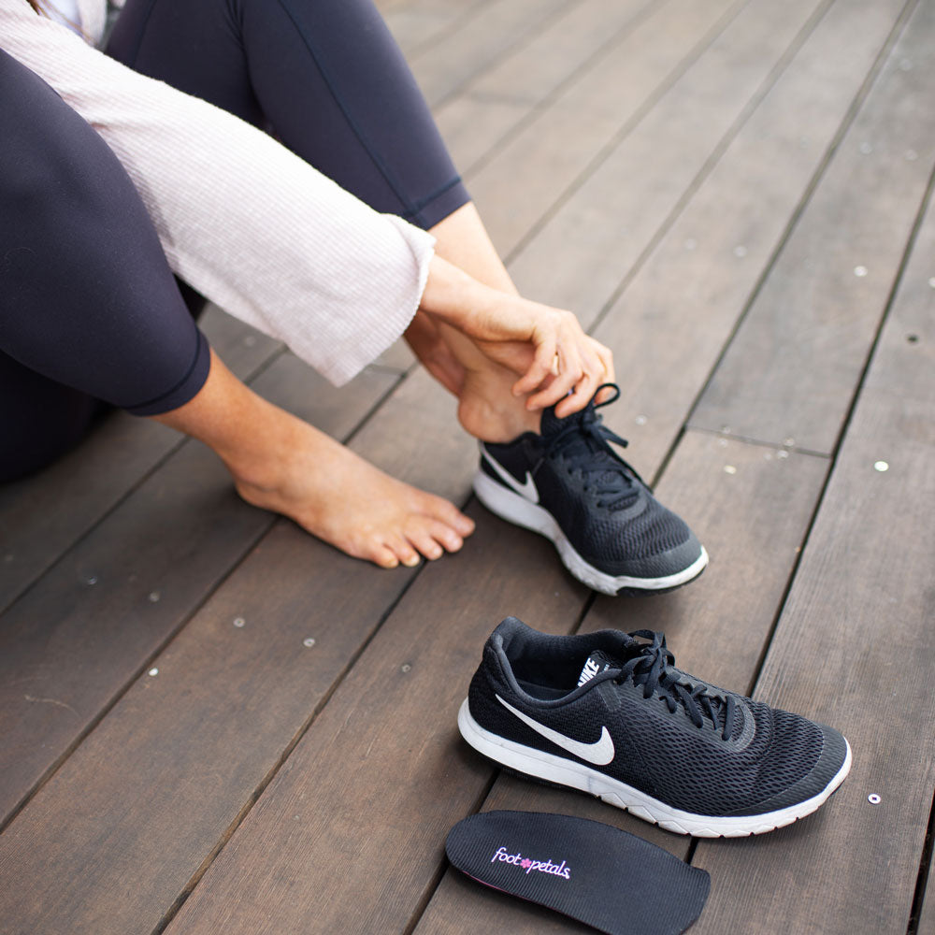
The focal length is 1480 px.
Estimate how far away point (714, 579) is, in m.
1.140
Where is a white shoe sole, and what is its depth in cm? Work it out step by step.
Location: (629, 794)
Opposite edges: (461, 735), (809, 813)
Size in the image = √((809 - 461)² + (813 - 735)²) = 357 px
Actual size ≈ 24.0 cm
Depth = focal length × actual size / size in the image = 1480 × 24.0 / 357 = 99.5 cm
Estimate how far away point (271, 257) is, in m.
1.080
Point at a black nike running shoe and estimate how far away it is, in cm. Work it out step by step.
Location: (646, 732)
Opposite edges: (472, 682), (831, 791)
Size in the image = √((831 - 472)² + (791 - 682)²) = 375 px
Actual size ≈ 25.1 cm
Depth = focal length × actual size / size in the image = 1480 × 25.1 / 375 = 99.1 cm
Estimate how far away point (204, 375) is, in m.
1.109
